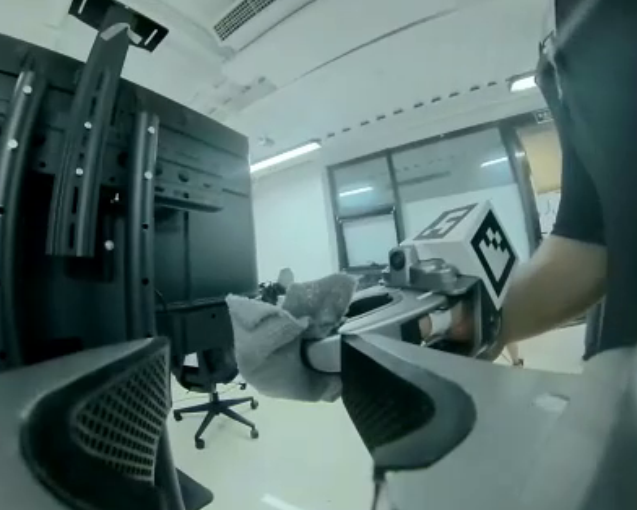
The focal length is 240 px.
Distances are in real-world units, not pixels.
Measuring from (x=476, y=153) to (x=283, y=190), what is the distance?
3006 mm

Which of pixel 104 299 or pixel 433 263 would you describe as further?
pixel 104 299

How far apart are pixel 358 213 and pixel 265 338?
149.81 inches

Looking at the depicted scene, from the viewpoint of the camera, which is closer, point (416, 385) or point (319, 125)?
point (416, 385)

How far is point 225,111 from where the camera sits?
7.371ft

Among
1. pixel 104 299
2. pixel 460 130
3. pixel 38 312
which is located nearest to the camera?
pixel 38 312

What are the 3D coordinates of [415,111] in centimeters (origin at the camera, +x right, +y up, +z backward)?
(136.6, 184.1, -295.7)

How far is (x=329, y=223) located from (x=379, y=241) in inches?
31.07

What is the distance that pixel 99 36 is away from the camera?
0.246 metres

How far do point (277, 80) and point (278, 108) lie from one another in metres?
0.947

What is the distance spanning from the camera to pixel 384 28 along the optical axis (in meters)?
1.264

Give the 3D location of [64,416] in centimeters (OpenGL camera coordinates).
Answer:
(-4.9, -3.7, -3.0)

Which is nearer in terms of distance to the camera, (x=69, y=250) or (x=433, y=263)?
(x=433, y=263)

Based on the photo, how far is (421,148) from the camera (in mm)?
3406

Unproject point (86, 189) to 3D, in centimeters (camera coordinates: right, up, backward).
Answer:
(-36.6, 9.8, -27.4)

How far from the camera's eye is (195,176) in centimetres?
49.0

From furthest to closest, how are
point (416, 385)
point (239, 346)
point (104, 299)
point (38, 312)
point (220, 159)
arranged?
point (220, 159), point (104, 299), point (38, 312), point (239, 346), point (416, 385)

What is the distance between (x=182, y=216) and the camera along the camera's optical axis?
54.4 centimetres

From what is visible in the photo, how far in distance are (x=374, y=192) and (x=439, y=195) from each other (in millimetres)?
930

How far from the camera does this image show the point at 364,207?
3.788m

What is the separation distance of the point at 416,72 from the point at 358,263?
263.8 cm

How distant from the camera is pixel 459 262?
0.179 m

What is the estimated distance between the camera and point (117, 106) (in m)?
0.376
